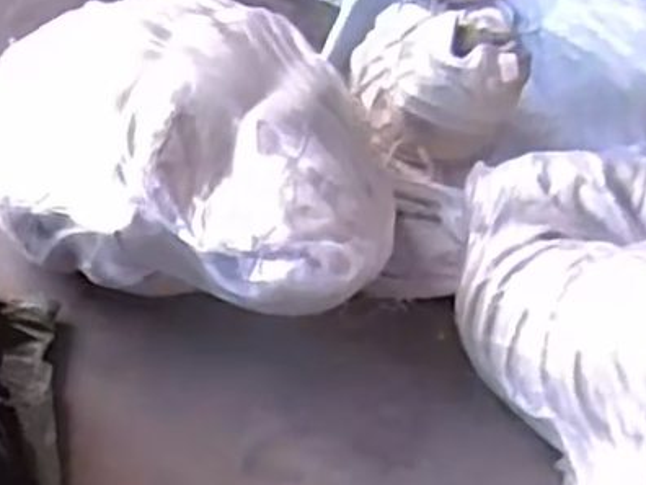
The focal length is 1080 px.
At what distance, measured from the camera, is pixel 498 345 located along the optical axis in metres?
1.002

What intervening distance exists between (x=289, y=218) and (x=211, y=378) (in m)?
0.192

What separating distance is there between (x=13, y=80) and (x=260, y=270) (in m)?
0.404

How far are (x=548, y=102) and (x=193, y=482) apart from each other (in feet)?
2.305

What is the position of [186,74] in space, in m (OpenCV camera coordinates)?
(-0.132, -0.161, 1.056)

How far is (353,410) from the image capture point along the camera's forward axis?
101.0cm

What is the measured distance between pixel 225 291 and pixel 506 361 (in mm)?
258

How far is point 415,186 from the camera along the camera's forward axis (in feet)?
4.153

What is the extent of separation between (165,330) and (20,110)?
10.94 inches

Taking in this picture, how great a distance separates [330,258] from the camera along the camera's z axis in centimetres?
91.9

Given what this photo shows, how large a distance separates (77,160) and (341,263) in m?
0.279

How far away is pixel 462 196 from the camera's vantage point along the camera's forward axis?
1.223 metres

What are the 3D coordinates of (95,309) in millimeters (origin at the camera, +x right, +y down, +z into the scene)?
(-227, 66, 1064)

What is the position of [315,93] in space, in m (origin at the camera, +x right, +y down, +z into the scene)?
(-0.009, -0.143, 1.082)

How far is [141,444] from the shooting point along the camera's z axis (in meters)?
0.973

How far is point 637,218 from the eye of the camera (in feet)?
3.486

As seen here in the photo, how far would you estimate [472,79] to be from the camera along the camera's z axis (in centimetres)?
120.4

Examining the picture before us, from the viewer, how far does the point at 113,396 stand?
1.002 metres
